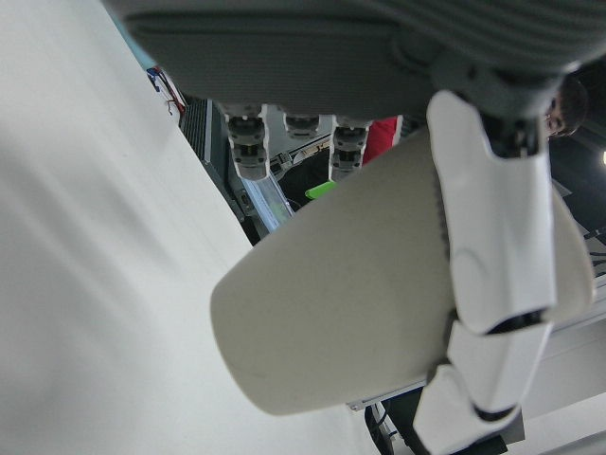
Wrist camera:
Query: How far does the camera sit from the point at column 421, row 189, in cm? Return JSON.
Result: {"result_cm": 11}
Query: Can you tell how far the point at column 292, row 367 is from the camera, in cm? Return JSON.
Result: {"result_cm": 12}
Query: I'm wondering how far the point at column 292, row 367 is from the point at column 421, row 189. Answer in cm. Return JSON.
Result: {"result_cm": 6}
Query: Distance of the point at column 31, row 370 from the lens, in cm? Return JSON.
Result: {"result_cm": 18}
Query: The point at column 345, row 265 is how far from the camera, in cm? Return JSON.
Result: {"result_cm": 11}
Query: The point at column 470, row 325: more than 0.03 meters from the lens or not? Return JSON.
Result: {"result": true}
